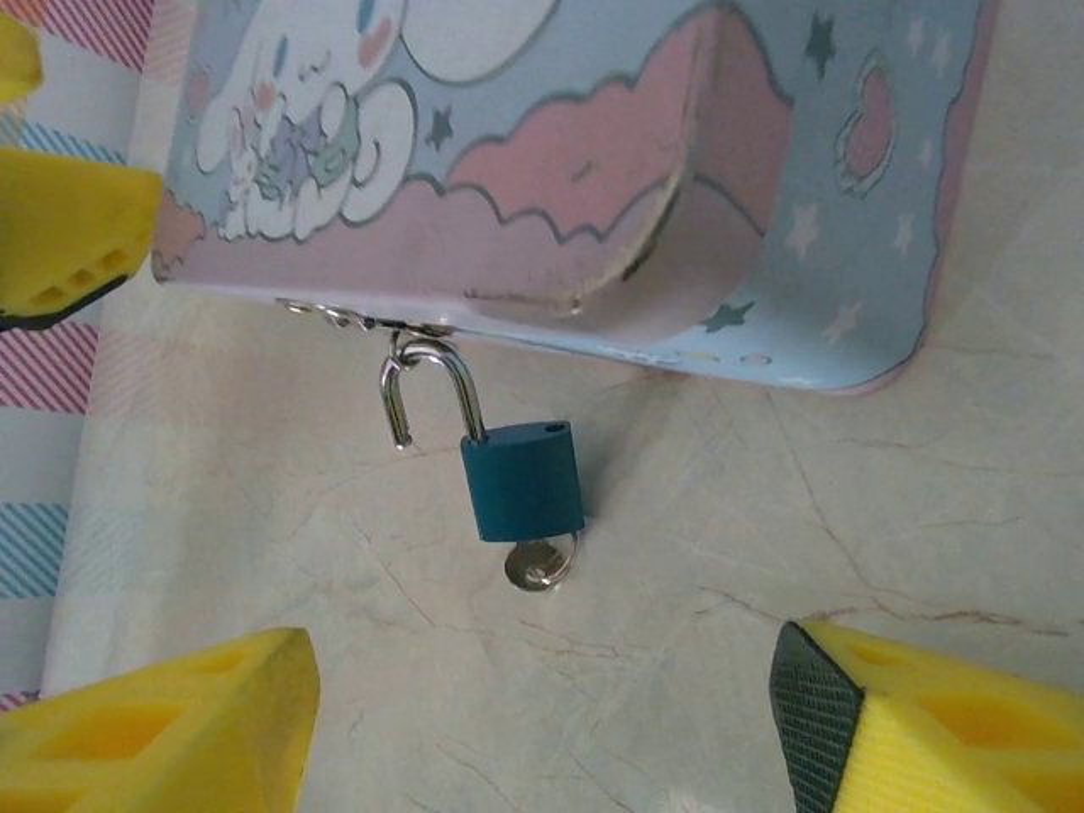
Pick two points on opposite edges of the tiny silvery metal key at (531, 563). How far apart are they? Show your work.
Physical size ~ 1.5 cm
Opposite edges: (510, 550), (559, 581)
Size in pixels = sqrt((559 - 510)**2 + (581 - 550)**2) = 58 px
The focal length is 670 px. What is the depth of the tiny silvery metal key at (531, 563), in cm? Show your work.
Distance from the camera = focal length * physical size / size in pixels = 670 * 1.5 / 58 = 17.3 cm
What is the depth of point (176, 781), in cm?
6.0
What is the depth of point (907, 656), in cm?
7.7
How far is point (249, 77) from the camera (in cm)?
13.8
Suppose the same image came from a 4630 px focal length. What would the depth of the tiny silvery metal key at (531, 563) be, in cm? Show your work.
Distance from the camera = focal length * physical size / size in pixels = 4630 * 1.5 / 58 = 119.7 cm
